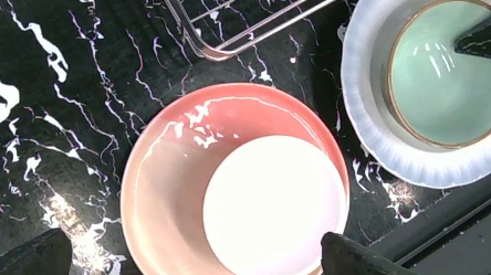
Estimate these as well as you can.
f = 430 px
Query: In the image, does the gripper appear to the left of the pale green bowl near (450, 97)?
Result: yes
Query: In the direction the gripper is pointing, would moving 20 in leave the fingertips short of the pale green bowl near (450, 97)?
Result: no
